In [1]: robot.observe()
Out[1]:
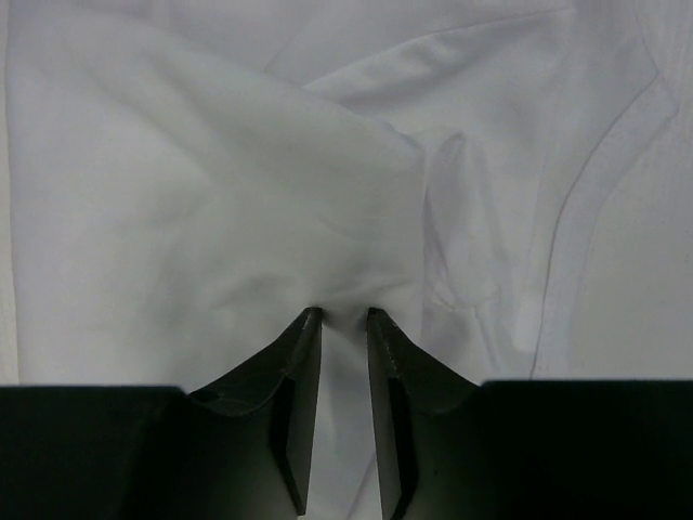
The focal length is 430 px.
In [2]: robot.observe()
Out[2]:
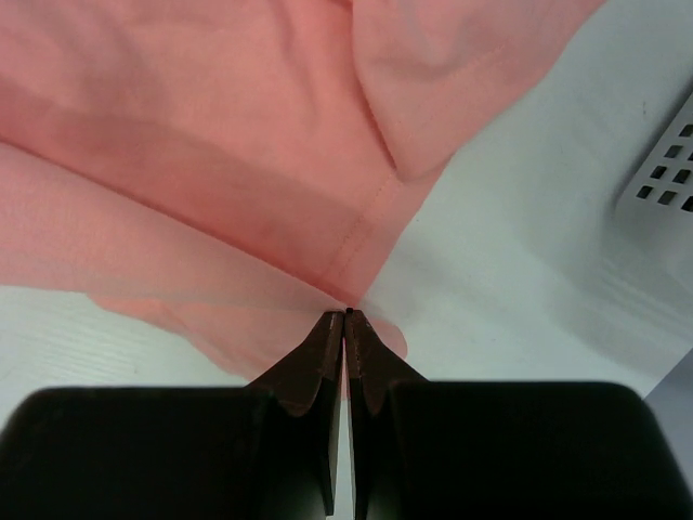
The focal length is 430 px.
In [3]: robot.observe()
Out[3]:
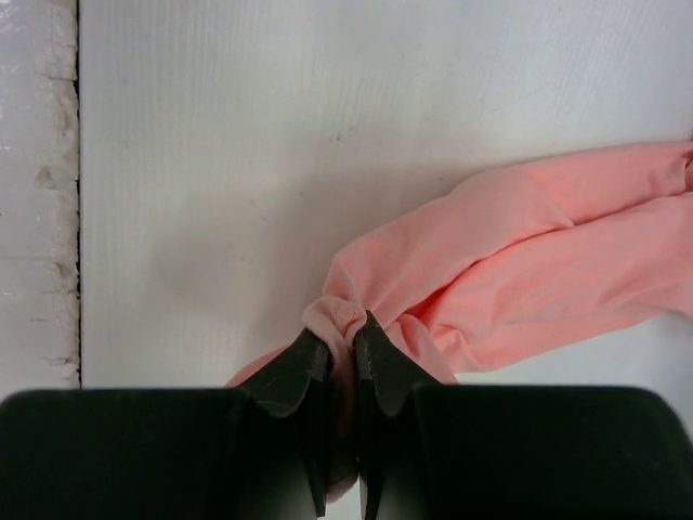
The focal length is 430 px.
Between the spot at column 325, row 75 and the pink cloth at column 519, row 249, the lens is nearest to the spot at column 325, row 75.
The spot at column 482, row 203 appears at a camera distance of 24.9 cm.
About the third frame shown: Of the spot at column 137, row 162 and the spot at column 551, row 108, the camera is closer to the spot at column 137, row 162.
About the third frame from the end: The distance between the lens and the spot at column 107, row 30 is 15.0 cm.
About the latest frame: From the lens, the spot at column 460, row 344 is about 28.9 cm away.
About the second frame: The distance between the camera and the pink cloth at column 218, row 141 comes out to 16.8 cm.
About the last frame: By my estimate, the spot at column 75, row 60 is 17.8 cm from the camera.
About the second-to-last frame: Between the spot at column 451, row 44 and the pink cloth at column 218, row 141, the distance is 10.0 cm.
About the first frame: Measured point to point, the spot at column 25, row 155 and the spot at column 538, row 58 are 19.8 cm apart.
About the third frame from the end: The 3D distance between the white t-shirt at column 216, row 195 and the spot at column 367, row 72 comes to 7.5 cm.
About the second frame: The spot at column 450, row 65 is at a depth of 17.0 cm.
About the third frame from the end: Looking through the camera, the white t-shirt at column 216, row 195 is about 15.4 cm away.
